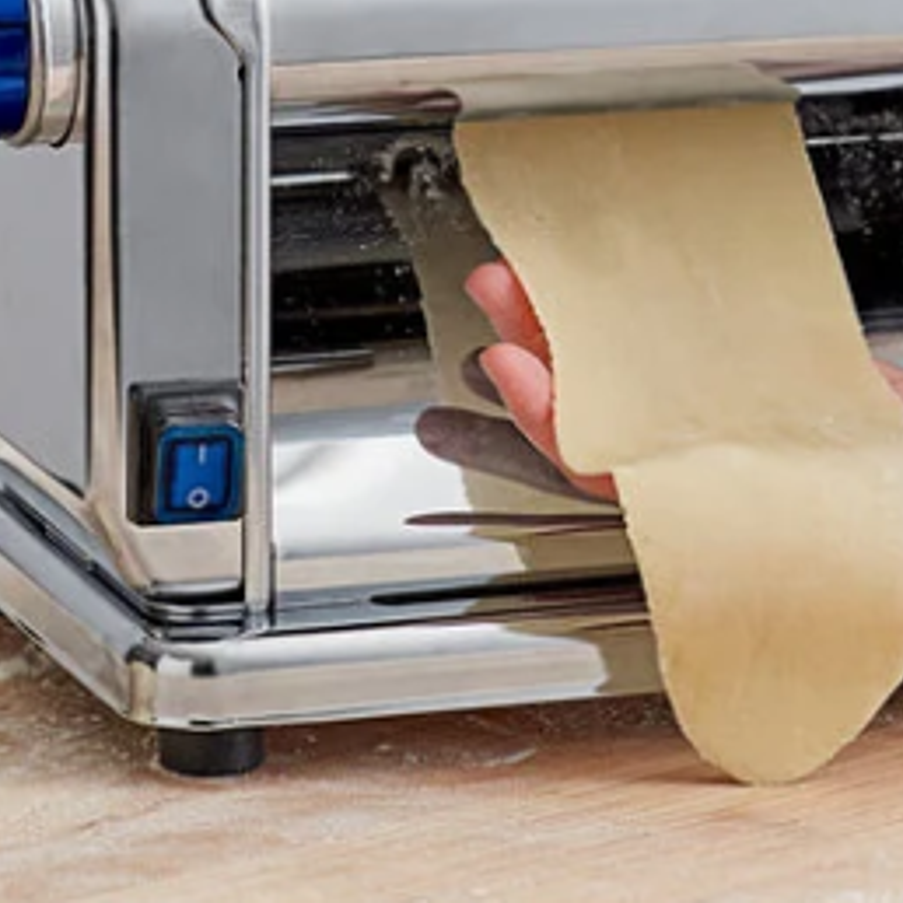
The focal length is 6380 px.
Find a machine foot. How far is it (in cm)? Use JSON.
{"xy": [211, 750], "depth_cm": 159.3}
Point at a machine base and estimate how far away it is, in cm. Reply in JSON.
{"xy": [446, 642], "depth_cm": 159.6}
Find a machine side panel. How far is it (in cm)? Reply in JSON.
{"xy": [1, 183], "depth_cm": 164.3}
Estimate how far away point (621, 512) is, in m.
1.627
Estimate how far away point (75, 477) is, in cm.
160.6
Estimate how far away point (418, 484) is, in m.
1.620
